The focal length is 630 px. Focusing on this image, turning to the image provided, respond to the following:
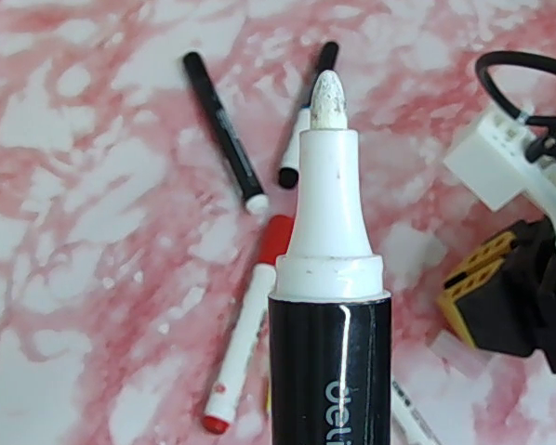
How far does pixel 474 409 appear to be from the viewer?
1.218ft

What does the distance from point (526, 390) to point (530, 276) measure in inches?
4.33

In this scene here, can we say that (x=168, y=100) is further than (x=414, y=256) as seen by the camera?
Yes

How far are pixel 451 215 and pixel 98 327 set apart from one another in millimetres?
256

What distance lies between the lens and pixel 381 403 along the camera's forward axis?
0.070 meters

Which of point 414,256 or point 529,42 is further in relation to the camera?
point 529,42

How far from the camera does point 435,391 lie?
14.72 inches

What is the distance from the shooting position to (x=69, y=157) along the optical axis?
16.39 inches

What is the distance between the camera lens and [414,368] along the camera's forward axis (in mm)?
380

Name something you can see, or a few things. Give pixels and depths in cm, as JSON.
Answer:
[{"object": "black-barrelled pen", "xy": [332, 363], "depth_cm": 6.8}]

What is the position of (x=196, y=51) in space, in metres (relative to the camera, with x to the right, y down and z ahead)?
(-0.063, -0.130, 0.466)

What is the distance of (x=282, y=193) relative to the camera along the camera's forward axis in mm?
428

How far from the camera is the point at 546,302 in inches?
11.66

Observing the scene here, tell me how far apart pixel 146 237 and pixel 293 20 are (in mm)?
239

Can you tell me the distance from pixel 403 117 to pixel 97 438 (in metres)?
0.325

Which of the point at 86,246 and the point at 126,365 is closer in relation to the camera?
the point at 126,365

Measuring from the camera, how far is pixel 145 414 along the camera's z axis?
340mm

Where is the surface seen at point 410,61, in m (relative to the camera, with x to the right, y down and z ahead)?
(0.112, -0.138, 0.518)
